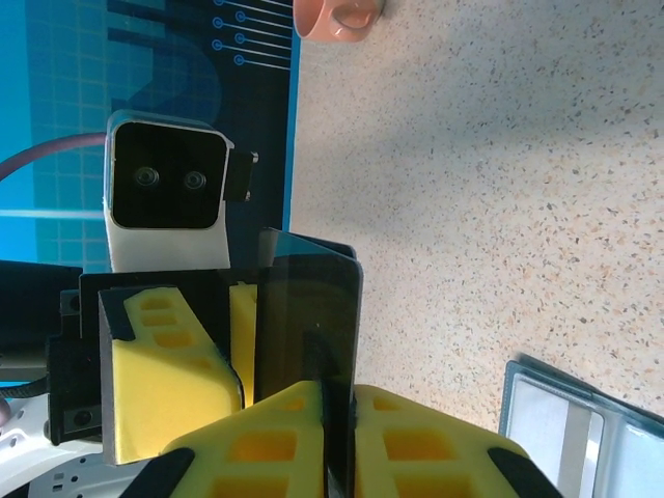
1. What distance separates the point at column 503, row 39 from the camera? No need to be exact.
It's roughly 298 millimeters from the lens.
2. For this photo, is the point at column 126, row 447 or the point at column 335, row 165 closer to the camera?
The closer one is the point at column 126, row 447.
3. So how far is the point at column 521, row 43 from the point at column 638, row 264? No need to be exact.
Roughly 172 millimeters.
